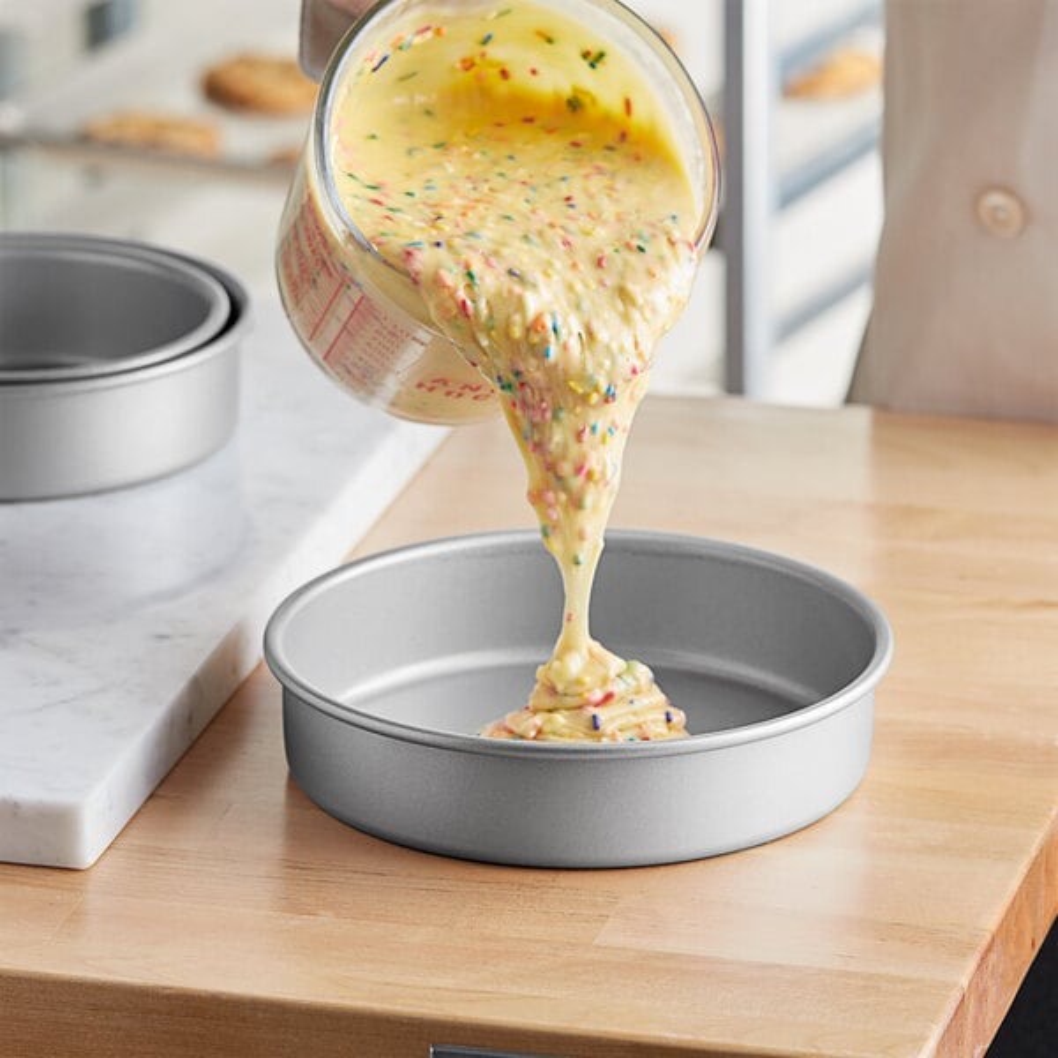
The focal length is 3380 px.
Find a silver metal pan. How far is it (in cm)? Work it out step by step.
Position in the image: (482, 660)
Edges: (286, 697), (873, 697)
Size in pixels = 873 - 286 = 587 px
Real size ≈ 22.5 cm
Depth = focal length * real size / size in pixels = 3380 * 22.5 / 587 = 129.6 cm
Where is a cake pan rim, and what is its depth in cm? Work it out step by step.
Position in the image: (570, 752)
Edges: (263, 651), (887, 651)
Size in pixels = 887 - 263 = 624 px
Real size ≈ 22.0 cm
Depth = focal length * real size / size in pixels = 3380 * 22.0 / 624 = 119.2 cm
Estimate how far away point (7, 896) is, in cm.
116.9
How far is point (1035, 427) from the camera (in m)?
1.616
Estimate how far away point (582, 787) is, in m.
1.158
